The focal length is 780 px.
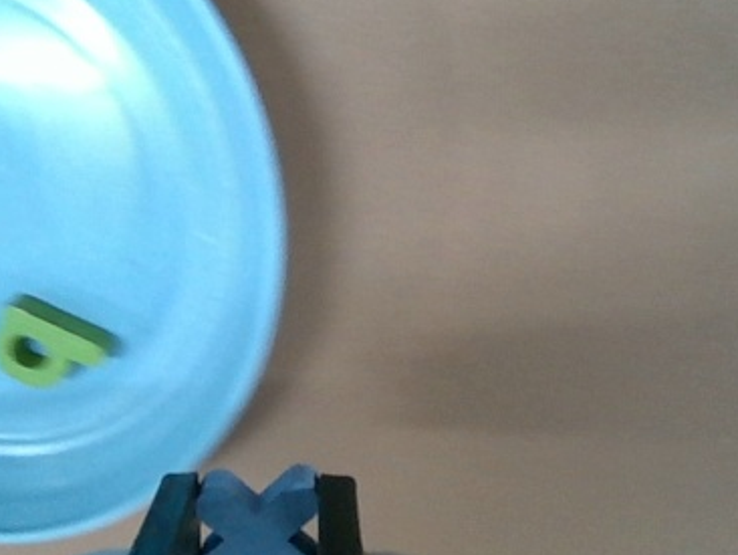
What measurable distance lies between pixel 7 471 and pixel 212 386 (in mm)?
80

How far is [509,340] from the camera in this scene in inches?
8.64

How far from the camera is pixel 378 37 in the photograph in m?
0.197

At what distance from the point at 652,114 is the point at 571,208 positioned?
3.0 centimetres

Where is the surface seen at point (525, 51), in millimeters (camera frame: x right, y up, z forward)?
(38, 56, 195)

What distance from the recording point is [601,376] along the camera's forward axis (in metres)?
0.221

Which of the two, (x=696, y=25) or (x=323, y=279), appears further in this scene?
(x=323, y=279)

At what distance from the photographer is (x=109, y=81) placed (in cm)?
20.0

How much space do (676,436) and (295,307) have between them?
112 millimetres

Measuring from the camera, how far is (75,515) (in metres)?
0.223

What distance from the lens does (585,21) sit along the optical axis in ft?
0.629

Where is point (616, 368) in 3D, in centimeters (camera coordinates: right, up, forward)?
(6.7, -2.5, 22.0)

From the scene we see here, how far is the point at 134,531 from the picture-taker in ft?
0.830

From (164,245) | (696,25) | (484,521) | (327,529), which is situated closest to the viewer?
(327,529)

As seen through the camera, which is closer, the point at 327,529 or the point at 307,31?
the point at 327,529

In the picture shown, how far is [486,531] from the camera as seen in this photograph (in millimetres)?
240

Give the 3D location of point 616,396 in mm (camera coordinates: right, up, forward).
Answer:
(68, -33, 222)

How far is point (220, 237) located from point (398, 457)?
0.279 ft

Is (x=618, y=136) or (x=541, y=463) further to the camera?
(x=541, y=463)

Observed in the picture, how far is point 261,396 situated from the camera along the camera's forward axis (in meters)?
0.232

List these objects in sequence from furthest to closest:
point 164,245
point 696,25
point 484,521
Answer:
1. point 484,521
2. point 164,245
3. point 696,25

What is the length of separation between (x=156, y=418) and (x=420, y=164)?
103mm

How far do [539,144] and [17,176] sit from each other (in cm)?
14.3
